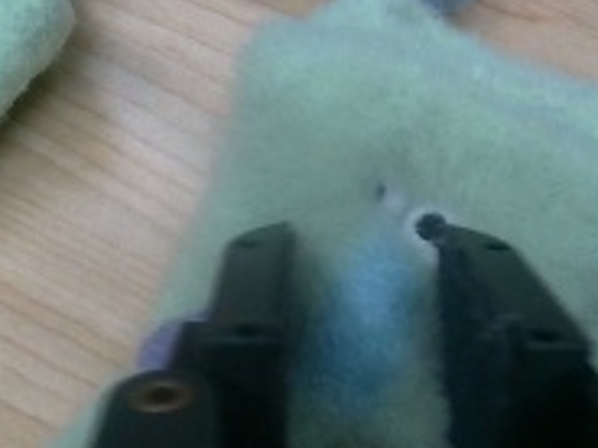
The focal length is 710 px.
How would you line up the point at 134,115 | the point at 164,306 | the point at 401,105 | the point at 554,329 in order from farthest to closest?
the point at 134,115, the point at 164,306, the point at 401,105, the point at 554,329

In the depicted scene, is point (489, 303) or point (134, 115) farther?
point (134, 115)

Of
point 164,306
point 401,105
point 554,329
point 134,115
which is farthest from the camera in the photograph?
point 134,115

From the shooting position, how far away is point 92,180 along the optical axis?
132 millimetres

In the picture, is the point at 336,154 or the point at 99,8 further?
the point at 99,8

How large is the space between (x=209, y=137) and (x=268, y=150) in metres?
0.045

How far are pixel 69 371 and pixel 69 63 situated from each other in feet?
0.210

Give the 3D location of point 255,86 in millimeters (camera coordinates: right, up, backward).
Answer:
(-6, 18, -96)

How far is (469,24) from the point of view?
0.150 m

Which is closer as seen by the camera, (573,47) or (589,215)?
(589,215)

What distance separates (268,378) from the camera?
0.069m

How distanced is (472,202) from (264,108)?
30 mm

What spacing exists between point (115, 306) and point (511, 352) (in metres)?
0.075

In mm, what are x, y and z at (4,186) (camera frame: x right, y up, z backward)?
(-55, 7, -131)

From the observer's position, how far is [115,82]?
142 mm

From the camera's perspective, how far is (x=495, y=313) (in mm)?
71

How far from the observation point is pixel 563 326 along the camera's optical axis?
2.72 inches

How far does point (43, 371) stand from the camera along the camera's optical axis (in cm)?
11.6

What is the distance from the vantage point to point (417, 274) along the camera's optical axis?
8.8 cm

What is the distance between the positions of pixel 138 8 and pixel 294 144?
0.075 meters

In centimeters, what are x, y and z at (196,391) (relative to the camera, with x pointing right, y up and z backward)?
(-1.0, -1.6, -6.7)

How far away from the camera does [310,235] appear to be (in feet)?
0.300
